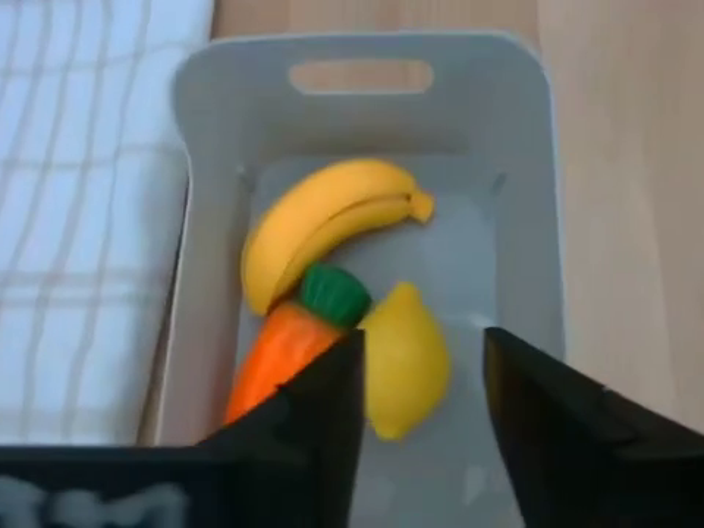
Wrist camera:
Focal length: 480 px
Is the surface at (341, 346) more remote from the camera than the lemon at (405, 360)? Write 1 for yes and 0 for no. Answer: 0
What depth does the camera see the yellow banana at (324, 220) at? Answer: 20.5 cm.
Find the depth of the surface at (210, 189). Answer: 20.5 cm.
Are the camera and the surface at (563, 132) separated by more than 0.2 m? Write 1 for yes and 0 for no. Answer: 1
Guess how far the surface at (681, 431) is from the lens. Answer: 5.8 cm.
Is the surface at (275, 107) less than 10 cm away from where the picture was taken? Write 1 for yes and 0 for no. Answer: 0
